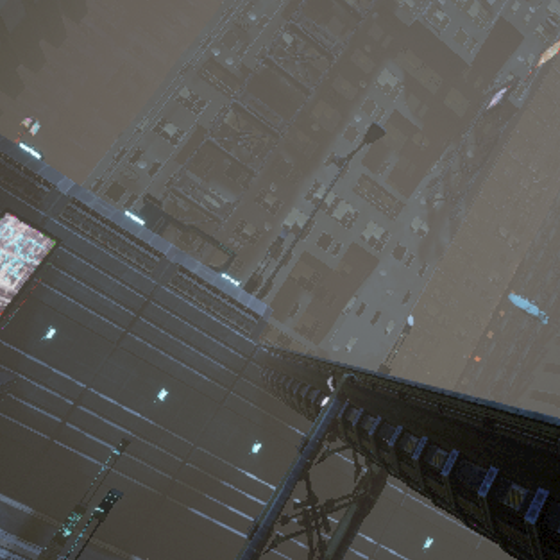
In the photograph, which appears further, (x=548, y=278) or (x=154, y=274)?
(x=548, y=278)

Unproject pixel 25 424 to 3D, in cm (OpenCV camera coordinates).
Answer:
(-1169, 689, 2916)

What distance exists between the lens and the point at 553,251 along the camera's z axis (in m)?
60.5

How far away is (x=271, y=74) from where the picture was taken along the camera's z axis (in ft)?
150

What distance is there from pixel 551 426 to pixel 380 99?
44826 millimetres

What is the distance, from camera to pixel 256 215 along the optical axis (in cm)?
4635

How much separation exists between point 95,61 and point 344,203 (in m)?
42.6

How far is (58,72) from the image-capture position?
72.3m

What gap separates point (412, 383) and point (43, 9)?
158 ft

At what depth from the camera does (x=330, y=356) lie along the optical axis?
4686cm

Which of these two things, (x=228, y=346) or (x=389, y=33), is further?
(x=389, y=33)

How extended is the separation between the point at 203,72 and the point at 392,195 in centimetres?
1822

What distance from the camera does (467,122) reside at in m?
50.7

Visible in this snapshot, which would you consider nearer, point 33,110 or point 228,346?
point 228,346

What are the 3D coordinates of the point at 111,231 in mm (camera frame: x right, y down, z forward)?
(-8192, -2386, 30625)

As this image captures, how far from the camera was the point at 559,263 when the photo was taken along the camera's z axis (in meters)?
60.3

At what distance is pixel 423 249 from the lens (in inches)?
1933

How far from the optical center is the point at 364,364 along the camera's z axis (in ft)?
156

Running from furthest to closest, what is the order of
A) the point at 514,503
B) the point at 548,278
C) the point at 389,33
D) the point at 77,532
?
the point at 548,278, the point at 389,33, the point at 77,532, the point at 514,503

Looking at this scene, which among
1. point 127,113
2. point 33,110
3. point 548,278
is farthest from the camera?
point 127,113

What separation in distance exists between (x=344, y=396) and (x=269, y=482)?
15343 millimetres

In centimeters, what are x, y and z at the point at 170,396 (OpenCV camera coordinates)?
(-537, 601, 3055)

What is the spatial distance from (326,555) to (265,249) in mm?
30071
